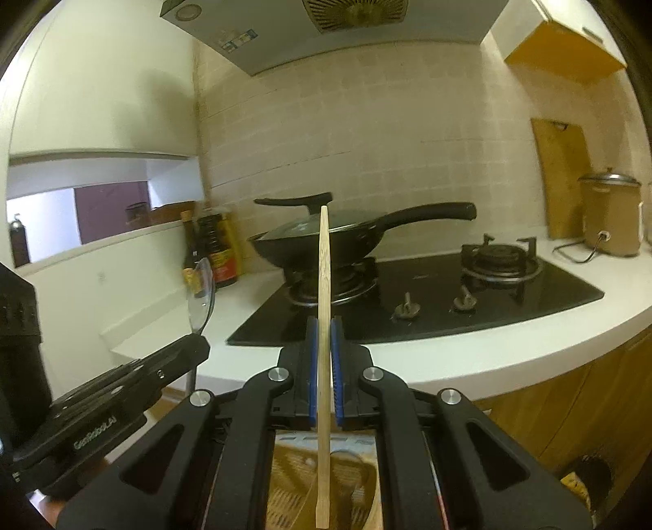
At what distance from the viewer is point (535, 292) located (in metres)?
0.35

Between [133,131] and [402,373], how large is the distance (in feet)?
2.93

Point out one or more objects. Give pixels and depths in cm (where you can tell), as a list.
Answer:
- black stove [448, 298]: 41.8 cm
- wooden chopstick [323, 310]: 12.2 cm
- woven basket [294, 481]

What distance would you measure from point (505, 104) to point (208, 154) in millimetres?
1137

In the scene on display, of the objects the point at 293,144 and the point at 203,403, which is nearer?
the point at 203,403

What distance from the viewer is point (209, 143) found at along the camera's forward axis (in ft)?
2.71

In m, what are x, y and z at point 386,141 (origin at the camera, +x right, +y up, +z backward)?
(0.195, 0.395, -0.717)

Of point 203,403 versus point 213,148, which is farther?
point 213,148

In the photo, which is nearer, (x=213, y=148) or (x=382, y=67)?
(x=382, y=67)

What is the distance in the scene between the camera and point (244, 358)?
35.9 cm

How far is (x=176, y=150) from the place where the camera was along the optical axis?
712 mm

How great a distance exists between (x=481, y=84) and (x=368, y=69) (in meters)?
0.41

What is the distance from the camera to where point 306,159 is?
2.574 feet

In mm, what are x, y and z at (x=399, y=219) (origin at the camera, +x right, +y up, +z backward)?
(119, 73, -385)

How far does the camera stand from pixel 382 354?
31.8 cm

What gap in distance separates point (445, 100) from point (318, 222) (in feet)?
2.11

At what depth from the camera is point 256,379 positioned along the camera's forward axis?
2.93 inches

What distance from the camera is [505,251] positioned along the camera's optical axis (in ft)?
1.55
